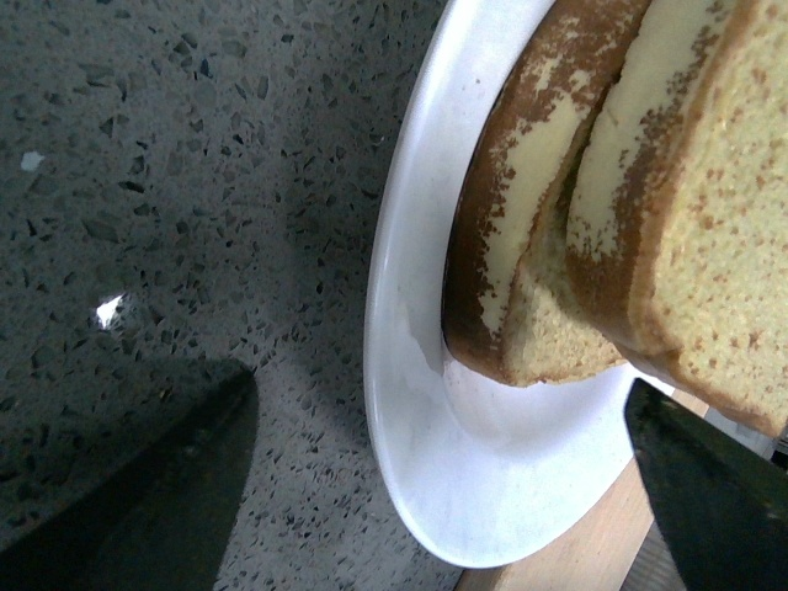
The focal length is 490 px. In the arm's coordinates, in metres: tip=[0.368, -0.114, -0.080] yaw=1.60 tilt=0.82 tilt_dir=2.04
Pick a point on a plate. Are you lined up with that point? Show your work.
Plate: at (494, 467)
Spot straight below the gripper: (429, 403)
Error right in the picture ≈ 0.036 m
Error up in the picture ≈ -0.032 m
Picture right, in the arm's axes = (cos(yaw), sin(yaw)) = (cos(1.60), sin(1.60)) = (-0.029, 1.000)
Picture up, in the arm's axes = (-sin(yaw), cos(yaw)) = (-1.000, -0.029)
Move = error right · picture right + error up · picture up = 0.036 · (-0.029, 1.000) + (-0.032) · (-1.000, -0.029) = (0.031, 0.037) m
Goal = tip + move = (0.368, -0.114) + (0.031, 0.037) = (0.399, -0.077) m
Distance to move = √(0.031² + 0.037²) = 0.048 m
Lined up (within 0.02 m)? 0.048 ≥ 0.02, so no
